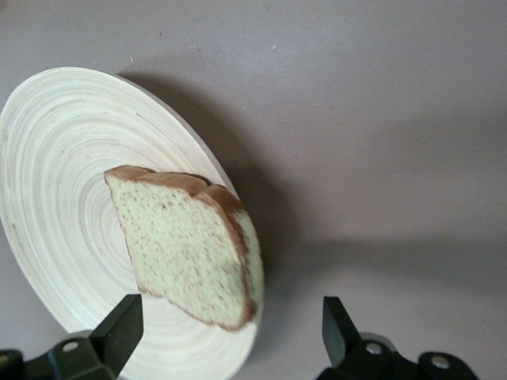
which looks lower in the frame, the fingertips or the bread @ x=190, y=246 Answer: The fingertips.
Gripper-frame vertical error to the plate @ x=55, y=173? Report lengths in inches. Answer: Up: 2.4 in.
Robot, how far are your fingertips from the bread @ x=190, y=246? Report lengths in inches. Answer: 2.1 in.
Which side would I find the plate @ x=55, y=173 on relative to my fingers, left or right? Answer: Left.
